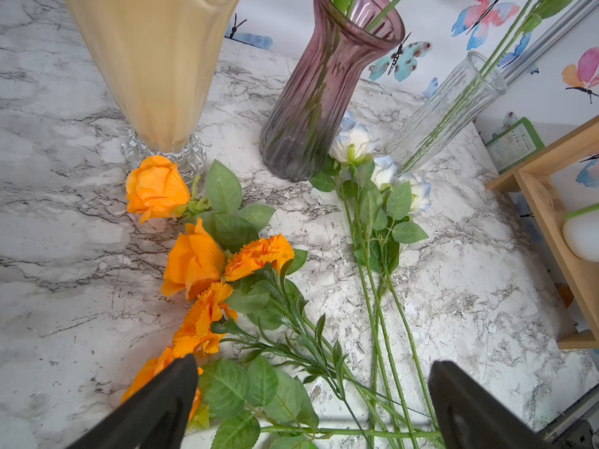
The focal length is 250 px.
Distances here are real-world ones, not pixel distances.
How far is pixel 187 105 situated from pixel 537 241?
2.636 ft

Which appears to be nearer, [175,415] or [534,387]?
[175,415]

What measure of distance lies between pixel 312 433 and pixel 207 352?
14.0 centimetres

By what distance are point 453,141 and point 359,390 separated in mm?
610

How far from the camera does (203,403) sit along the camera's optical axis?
221 mm

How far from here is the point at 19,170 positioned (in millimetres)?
271

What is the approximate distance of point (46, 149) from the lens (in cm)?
28.7

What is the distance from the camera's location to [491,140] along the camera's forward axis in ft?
2.41

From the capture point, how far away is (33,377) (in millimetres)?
217

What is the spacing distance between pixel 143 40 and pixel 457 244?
0.54 m

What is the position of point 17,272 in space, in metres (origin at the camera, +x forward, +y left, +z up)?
(0.239, 0.252, -0.040)

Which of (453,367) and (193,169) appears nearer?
(453,367)

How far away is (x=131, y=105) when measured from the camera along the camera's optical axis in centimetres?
22.7

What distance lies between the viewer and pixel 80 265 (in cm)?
25.7

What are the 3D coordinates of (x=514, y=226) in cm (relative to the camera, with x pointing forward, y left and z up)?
(58.9, -52.7, -0.4)

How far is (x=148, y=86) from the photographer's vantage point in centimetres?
20.5

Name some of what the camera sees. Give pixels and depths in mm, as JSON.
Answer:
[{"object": "orange flowers", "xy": [194, 264], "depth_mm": 249}]

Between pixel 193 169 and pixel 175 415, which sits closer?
pixel 175 415
